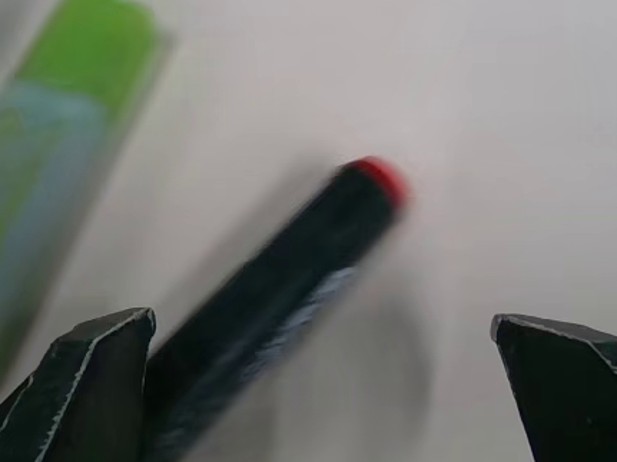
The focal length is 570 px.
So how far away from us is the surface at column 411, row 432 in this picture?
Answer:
12.3 cm
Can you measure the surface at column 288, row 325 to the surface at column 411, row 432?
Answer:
3.6 cm
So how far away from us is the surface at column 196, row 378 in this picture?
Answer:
11.4 cm
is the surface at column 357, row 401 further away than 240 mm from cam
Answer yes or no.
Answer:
no
